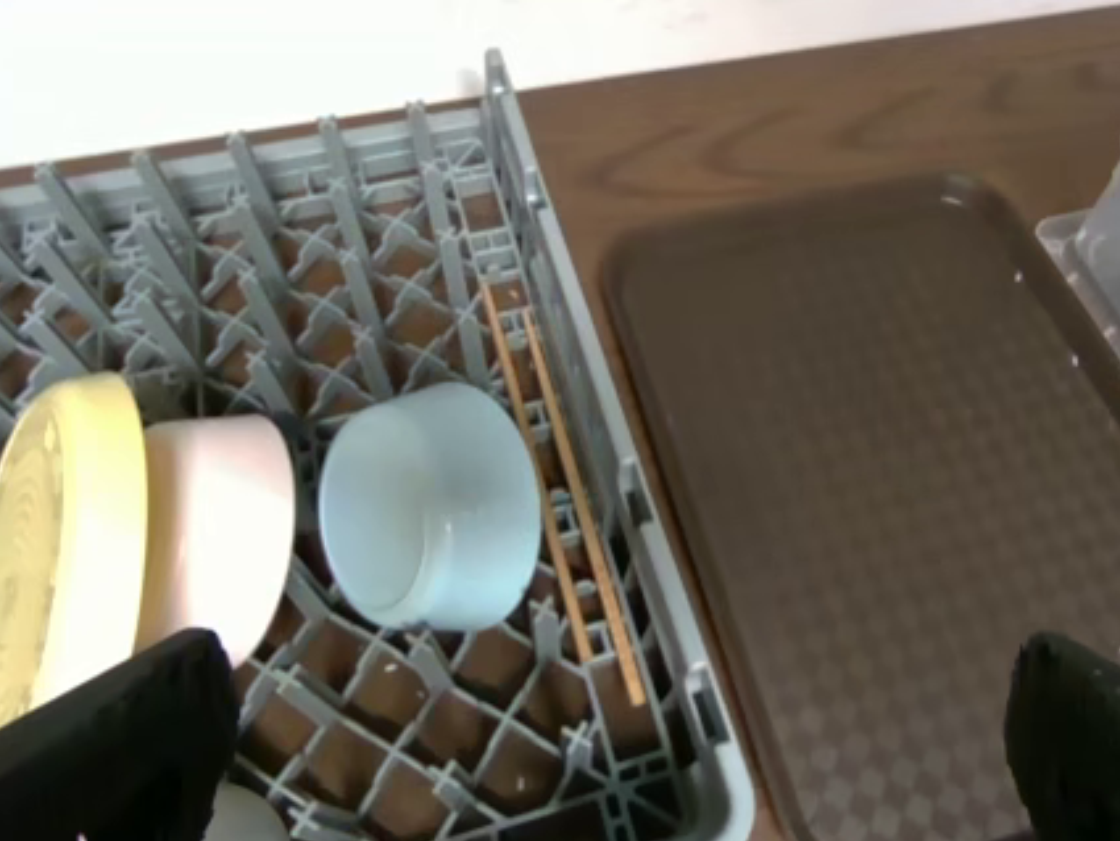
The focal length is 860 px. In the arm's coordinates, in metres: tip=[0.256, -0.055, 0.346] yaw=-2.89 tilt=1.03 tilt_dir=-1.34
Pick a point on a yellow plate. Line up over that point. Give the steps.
Yellow plate: pixel (61, 536)
Spot straight below the gripper: below the image
Gap right in the image ~ -0.183 m
Gap up in the image ~ 0.089 m
Image right, in the arm's axes = (cos(yaw), sin(yaw)) = (cos(-2.89), sin(-2.89)) = (-0.969, -0.249)
Image up, in the arm's axes = (-sin(yaw), cos(yaw)) = (0.249, -0.969)
Move = gap right * image right + gap up * image up = -0.183 * (-0.969, -0.249) + 0.089 * (0.249, -0.969) = (0.199, -0.041) m
Goal = tip + move = (0.256, -0.055) + (0.199, -0.041) = (0.455, -0.096) m
Distance to move = sqrt(0.199**2 + (-0.041)**2) = 0.203 m
Already lined up (within 0.02 m)? 0.203 >= 0.02, so no
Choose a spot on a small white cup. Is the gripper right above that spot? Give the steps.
Small white cup: pixel (430, 481)
Spot straight below the gripper: below the image
Gap right in the image ~ -0.063 m
Gap up in the image ~ 0.136 m
Image right, in the arm's axes = (cos(yaw), sin(yaw)) = (cos(-2.89), sin(-2.89)) = (-0.969, -0.249)
Image up, in the arm's axes = (-sin(yaw), cos(yaw)) = (0.249, -0.969)
Move = gap right * image right + gap up * image up = -0.063 * (-0.969, -0.249) + 0.136 * (0.249, -0.969) = (0.095, -0.116) m
Goal = tip + move = (0.256, -0.055) + (0.095, -0.116) = (0.351, -0.171) m
Distance to move = sqrt(0.095**2 + (-0.116)**2) = 0.150 m
Lined up (within 0.02 m)? 0.150 >= 0.02, so no
